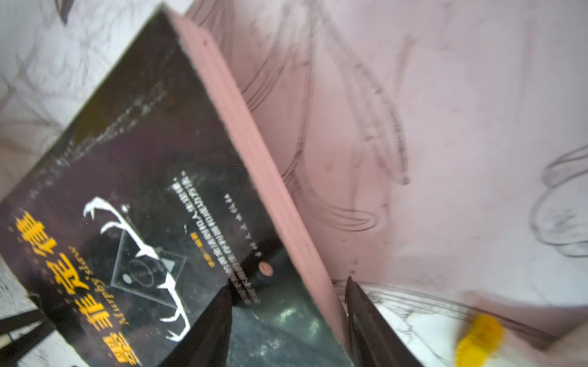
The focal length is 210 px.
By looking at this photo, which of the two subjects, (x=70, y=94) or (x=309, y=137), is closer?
(x=309, y=137)

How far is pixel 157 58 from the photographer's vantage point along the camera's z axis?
0.07 m

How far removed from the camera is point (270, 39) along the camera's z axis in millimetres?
89

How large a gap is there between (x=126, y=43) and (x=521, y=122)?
0.595ft

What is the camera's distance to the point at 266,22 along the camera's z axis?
0.09 m

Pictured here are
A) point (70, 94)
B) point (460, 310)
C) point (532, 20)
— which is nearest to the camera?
point (532, 20)

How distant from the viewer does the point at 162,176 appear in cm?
8.4

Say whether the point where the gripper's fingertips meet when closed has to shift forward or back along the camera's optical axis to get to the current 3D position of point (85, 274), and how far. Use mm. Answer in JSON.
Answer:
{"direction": "forward", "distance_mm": 31}

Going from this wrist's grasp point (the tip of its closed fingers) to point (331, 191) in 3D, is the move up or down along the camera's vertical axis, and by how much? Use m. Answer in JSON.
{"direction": "up", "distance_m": 0.045}

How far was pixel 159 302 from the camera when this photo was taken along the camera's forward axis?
11.2cm

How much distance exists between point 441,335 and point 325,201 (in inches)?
3.14

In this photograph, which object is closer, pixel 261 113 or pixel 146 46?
pixel 146 46

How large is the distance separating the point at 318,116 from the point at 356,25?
34 mm

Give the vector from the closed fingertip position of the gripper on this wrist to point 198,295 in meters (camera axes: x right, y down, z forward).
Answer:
(-0.042, 0.003, 0.006)

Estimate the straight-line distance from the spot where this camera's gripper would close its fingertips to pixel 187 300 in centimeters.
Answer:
5.2

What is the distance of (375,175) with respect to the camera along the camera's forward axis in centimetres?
8.9

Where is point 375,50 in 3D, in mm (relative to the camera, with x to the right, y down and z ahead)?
(33, -45, 78)

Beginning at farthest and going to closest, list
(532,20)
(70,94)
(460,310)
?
(70,94) > (460,310) > (532,20)

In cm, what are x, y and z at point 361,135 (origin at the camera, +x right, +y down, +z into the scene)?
(3.1, -1.7, 8.7)

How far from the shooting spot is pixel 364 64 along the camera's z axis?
80mm

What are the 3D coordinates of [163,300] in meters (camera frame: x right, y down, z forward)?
(-0.067, 0.061, 0.111)

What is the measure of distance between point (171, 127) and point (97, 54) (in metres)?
0.10

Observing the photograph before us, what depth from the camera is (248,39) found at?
92 mm

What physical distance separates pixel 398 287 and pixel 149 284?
0.415ft

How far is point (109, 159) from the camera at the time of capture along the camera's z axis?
0.293 ft

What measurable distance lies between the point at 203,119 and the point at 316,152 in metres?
0.05

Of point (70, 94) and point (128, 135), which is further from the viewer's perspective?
point (70, 94)
